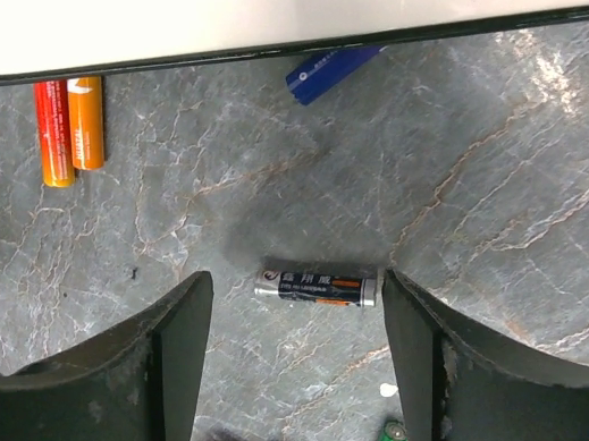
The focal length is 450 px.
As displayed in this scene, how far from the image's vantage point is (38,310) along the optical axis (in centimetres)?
20.3

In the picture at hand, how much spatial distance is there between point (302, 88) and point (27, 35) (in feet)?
0.26

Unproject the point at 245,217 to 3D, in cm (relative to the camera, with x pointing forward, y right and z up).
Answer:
(15.6, -1.7, 0.1)

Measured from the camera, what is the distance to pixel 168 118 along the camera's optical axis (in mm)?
149

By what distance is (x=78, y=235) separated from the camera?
7.06 inches

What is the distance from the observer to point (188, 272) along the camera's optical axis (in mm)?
172

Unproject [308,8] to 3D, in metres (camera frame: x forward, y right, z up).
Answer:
(0.111, 0.003, 0.053)

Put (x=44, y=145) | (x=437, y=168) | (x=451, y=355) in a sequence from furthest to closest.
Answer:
(x=44, y=145)
(x=437, y=168)
(x=451, y=355)

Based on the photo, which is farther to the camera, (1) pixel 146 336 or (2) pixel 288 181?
(2) pixel 288 181

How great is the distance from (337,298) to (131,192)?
8.5 cm

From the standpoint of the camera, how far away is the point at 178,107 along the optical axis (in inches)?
5.77

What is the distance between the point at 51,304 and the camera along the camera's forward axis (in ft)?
0.65

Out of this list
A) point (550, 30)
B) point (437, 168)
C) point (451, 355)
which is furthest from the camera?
point (437, 168)

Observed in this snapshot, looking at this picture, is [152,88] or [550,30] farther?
[152,88]

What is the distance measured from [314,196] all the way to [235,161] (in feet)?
0.10

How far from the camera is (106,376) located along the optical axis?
71mm

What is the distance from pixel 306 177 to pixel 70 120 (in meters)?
0.08

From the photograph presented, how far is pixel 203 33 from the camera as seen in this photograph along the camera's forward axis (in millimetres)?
119

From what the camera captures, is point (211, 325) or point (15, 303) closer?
point (211, 325)

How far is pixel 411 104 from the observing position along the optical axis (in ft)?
0.42

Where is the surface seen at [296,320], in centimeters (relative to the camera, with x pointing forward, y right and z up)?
(16.7, 0.1, -3.8)

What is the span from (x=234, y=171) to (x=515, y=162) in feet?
0.29

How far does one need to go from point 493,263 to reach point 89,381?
0.12 metres
